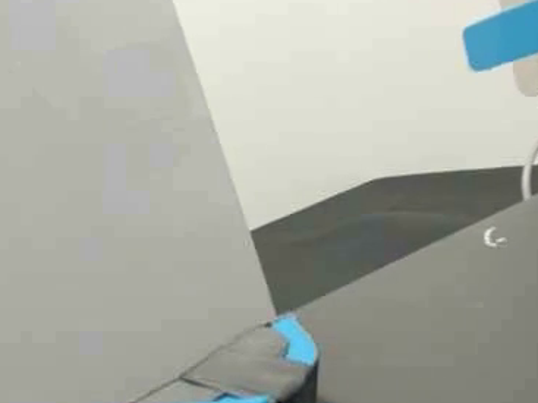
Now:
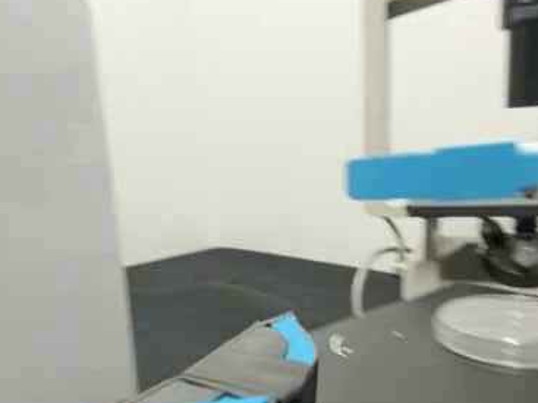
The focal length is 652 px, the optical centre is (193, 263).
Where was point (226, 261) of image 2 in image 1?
[386, 190]
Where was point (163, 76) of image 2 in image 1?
[282, 15]
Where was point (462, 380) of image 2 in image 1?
out of view
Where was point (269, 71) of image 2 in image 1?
out of view
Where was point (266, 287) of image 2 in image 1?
[430, 207]
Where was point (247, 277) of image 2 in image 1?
[408, 201]
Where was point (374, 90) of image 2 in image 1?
out of view
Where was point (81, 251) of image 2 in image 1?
[192, 194]
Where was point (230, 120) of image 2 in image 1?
[362, 41]
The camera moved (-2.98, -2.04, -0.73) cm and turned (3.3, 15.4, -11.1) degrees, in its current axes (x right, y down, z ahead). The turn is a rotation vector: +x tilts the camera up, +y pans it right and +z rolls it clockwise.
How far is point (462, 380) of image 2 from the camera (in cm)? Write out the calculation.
In image 1: out of view, so can't triangulate
Depth ≈ 34.0 cm
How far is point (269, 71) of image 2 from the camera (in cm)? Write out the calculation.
In image 1: out of view, so can't triangulate
Depth ≈ 112.5 cm
